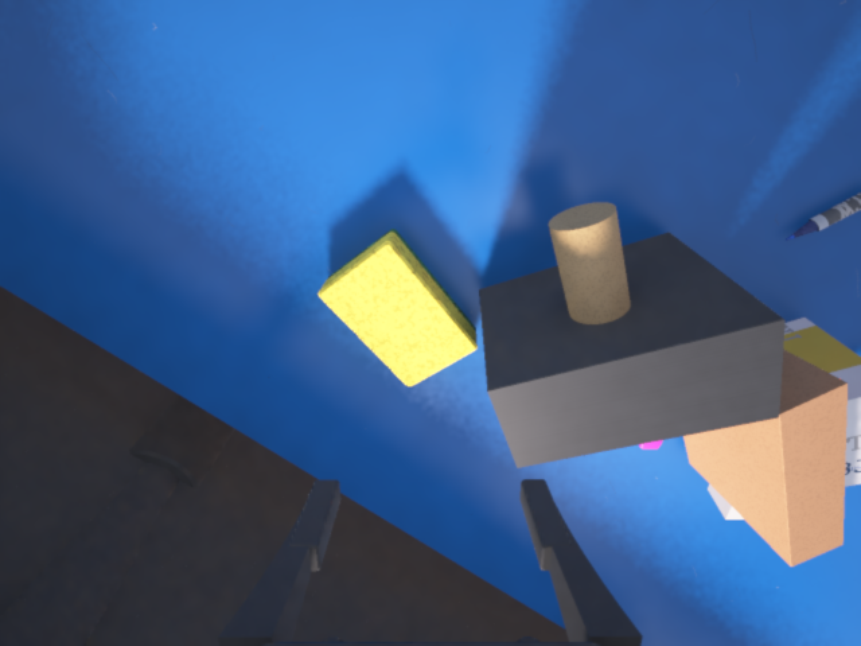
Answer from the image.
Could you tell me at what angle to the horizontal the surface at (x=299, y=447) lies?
~0°.

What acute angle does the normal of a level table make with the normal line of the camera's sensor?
~31°.

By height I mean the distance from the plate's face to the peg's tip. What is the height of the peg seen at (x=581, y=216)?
~5.6 cm.

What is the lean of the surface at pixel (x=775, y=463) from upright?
~14°.

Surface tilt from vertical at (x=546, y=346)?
~0°.

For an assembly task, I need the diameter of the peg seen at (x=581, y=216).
~3.3 cm.

